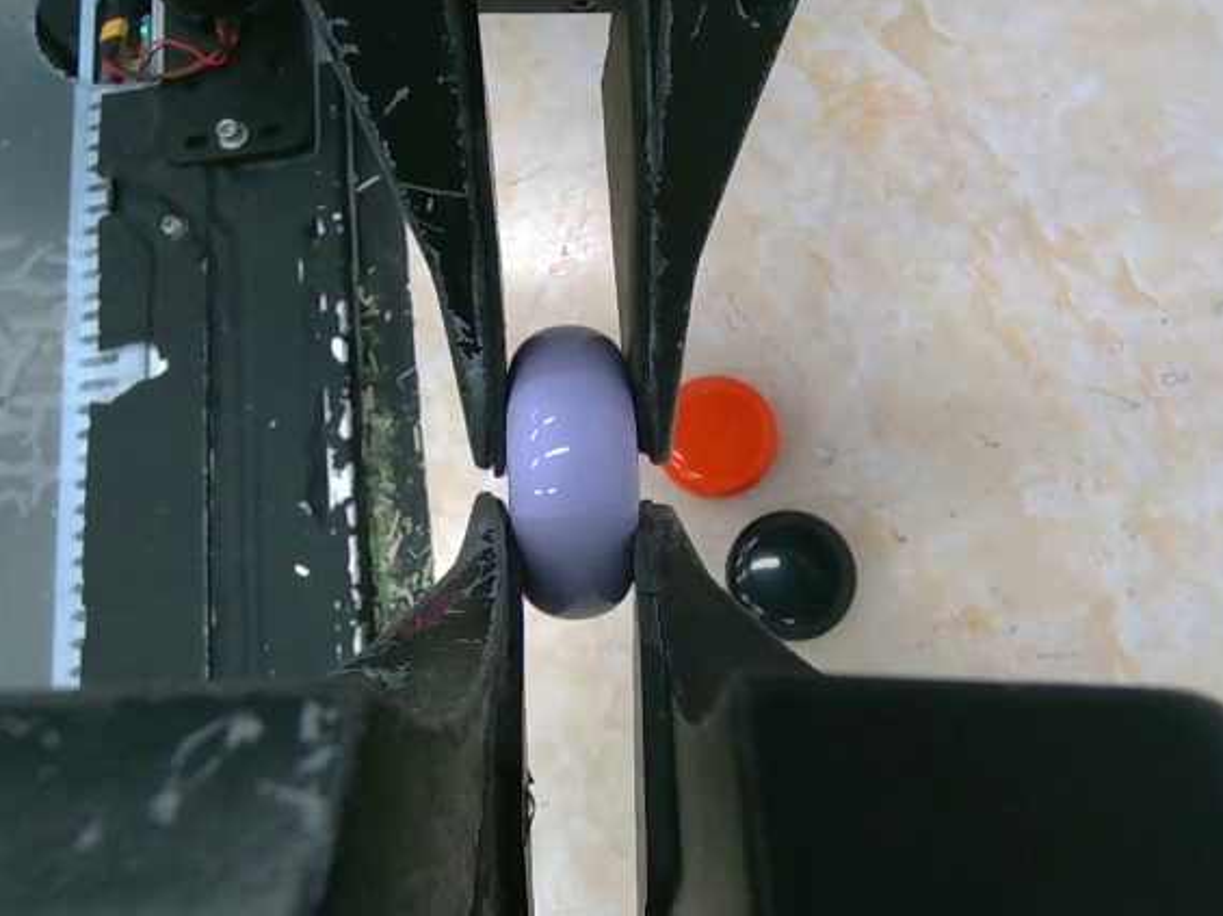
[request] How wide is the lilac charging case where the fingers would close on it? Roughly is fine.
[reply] Approx. 2 cm.
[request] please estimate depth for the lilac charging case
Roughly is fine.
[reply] Approx. 13 cm.
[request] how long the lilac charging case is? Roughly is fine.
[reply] Approx. 5 cm.
